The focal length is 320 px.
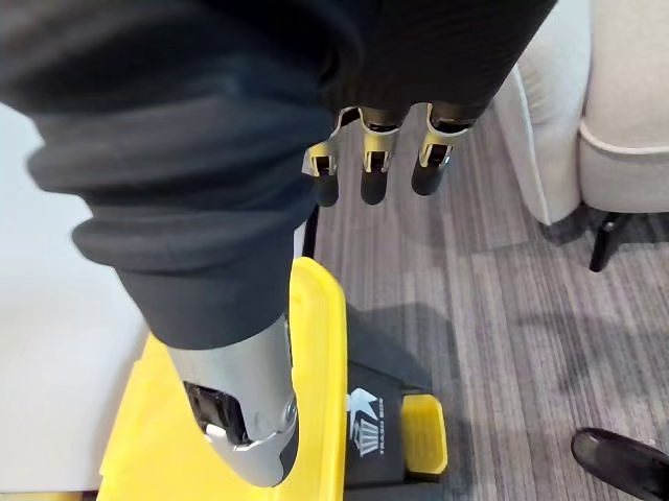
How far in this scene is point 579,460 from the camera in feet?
1.49

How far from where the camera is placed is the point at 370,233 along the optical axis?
0.89m

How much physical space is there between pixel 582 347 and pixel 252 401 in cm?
63.7

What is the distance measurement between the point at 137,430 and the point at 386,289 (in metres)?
0.57

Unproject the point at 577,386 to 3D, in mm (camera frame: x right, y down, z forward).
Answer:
(400, 198, 501)

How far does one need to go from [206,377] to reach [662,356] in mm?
669

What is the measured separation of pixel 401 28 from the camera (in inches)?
2.40

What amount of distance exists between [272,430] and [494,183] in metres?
0.81

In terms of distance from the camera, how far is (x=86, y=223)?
2.17 inches

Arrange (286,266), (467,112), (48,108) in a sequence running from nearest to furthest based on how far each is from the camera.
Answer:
(48,108), (286,266), (467,112)

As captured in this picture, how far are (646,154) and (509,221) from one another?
338 mm

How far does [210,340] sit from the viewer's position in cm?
6.3

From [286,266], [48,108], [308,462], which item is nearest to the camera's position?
[48,108]

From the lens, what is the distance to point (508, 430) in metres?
0.52

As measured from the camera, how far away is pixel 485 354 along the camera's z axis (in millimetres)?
587

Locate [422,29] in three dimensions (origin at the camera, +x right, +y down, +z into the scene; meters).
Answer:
(0.019, -0.046, 0.062)

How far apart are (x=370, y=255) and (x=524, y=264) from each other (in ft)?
1.16

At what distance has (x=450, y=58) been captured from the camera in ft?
0.23

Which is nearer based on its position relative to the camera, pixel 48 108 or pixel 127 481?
pixel 48 108

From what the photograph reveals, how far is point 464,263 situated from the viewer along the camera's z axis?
691 mm

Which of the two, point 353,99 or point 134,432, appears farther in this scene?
point 134,432

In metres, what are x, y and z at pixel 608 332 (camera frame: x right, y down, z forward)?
(0.460, 0.114, 0.511)

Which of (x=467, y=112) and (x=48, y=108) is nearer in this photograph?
(x=48, y=108)
